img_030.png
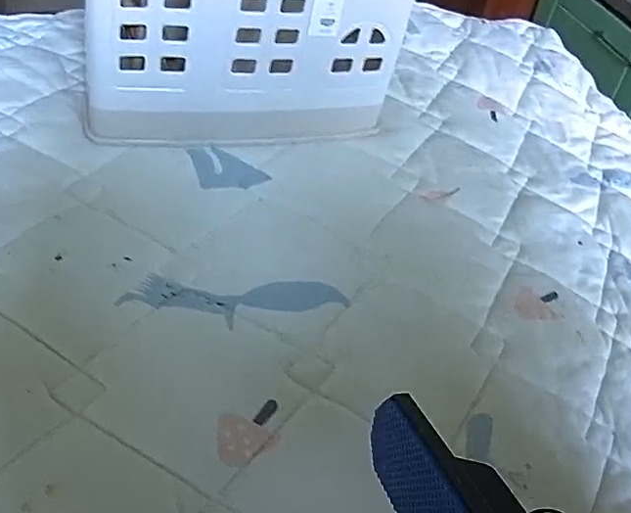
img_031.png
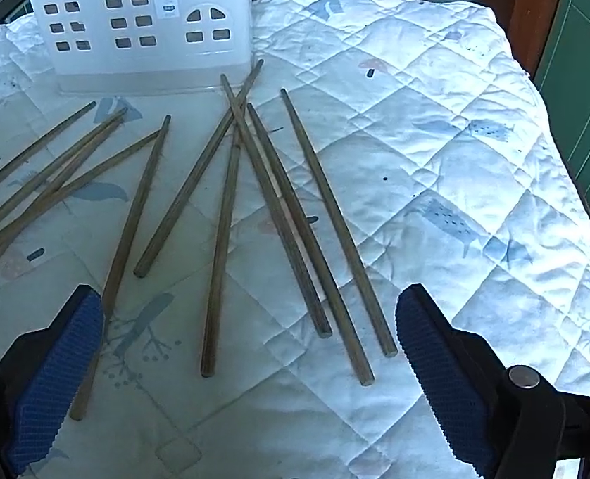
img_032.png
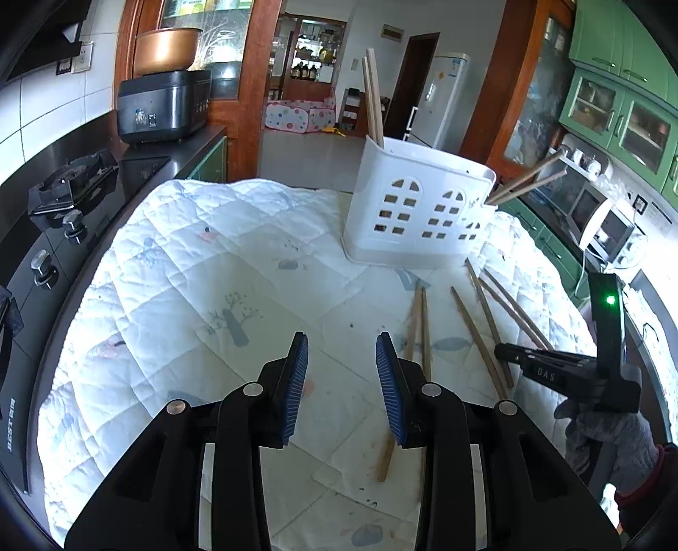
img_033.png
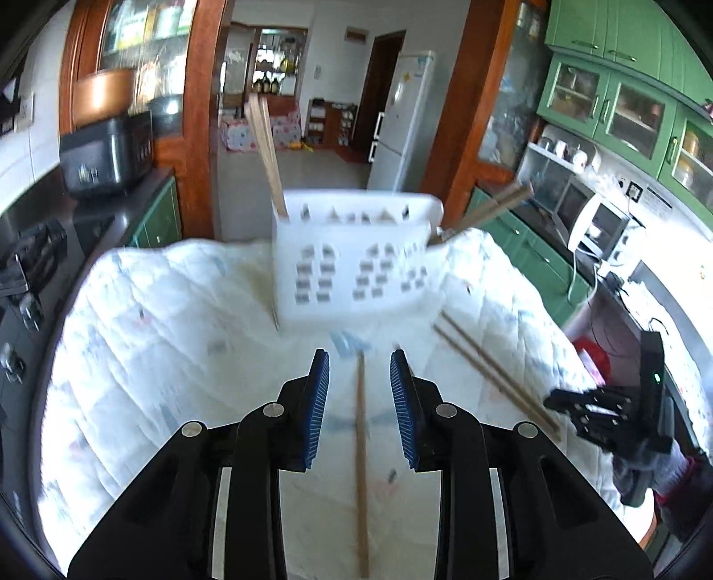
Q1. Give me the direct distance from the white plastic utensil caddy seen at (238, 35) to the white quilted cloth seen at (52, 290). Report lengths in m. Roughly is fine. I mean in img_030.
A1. 0.17

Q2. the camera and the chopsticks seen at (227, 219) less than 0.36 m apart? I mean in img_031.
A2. yes

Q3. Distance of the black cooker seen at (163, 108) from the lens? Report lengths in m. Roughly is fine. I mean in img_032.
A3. 0.50

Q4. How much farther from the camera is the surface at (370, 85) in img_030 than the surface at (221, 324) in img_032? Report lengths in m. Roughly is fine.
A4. 0.15

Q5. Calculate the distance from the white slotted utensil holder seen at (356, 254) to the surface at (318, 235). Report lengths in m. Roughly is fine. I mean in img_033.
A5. 0.04

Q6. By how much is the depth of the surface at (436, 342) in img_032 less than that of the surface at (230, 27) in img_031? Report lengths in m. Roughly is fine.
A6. 0.06

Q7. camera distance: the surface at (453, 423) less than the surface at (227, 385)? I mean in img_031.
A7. yes

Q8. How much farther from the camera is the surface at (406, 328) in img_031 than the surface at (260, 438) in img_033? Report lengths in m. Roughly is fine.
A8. 0.05

